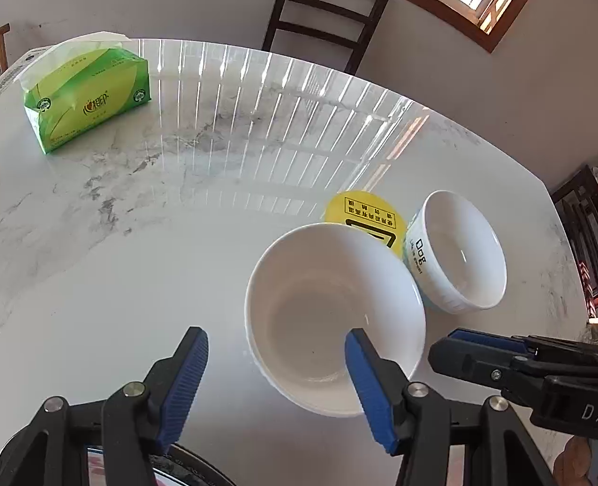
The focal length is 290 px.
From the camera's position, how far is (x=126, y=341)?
6.45 inches

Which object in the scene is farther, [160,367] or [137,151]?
[137,151]

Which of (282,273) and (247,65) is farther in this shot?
(247,65)

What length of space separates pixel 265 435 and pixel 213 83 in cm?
37.8

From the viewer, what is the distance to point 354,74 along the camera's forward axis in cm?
92.3

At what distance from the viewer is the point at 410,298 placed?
0.181m

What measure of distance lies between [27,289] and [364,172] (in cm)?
34.8

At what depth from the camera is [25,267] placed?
155 millimetres

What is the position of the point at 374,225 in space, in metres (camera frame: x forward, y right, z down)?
(0.282, 0.075, -0.018)

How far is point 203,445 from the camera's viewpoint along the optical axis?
14.8 centimetres

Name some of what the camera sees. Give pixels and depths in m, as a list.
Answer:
- ribbed bowl (335, 317): 0.215 m

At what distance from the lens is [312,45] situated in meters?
0.837

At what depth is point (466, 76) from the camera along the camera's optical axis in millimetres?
923

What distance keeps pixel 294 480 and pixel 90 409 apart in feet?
0.527

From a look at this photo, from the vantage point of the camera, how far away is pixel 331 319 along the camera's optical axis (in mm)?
214

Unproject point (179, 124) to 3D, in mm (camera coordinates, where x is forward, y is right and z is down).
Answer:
(270, -123, -127)

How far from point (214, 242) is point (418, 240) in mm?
161

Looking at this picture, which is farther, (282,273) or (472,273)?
(472,273)
